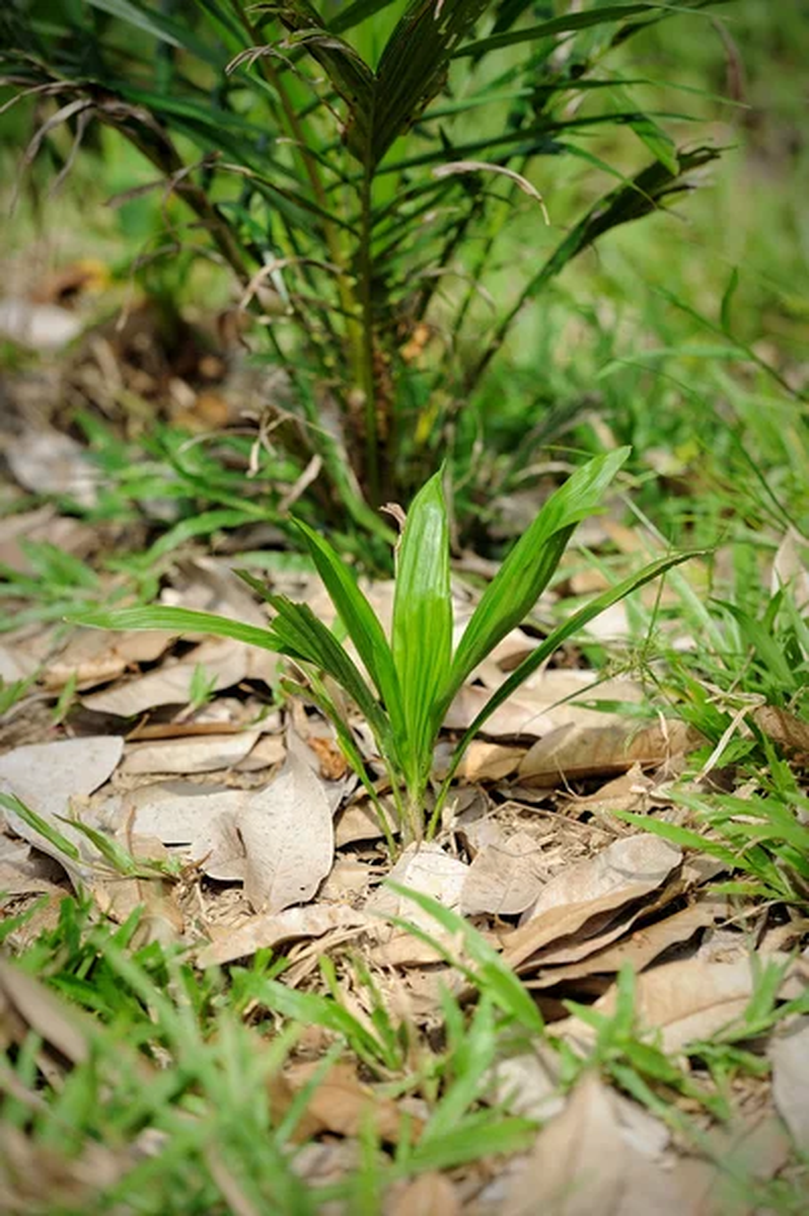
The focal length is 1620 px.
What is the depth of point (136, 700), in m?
1.033
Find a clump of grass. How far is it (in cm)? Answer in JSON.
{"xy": [414, 637], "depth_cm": 84.8}
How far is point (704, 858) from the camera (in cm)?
86.0
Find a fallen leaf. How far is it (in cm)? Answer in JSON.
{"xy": [635, 945], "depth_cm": 81.7}
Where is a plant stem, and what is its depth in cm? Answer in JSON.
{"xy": [370, 339], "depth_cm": 102.1}
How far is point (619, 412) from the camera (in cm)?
124.7
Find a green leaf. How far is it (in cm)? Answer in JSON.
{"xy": [422, 623], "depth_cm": 84.4}
